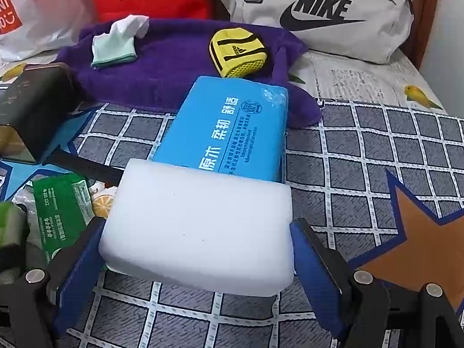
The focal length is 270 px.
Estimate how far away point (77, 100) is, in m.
0.334
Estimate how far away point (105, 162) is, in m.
0.262
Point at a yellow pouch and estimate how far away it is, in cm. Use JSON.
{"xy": [238, 52], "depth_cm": 35.6}
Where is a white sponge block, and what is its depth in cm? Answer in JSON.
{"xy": [203, 224], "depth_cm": 10.7}
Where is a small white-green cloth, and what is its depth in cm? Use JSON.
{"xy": [116, 43], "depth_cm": 39.4}
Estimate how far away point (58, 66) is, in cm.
29.8
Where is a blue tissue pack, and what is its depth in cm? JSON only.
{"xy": [229, 123], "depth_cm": 20.0}
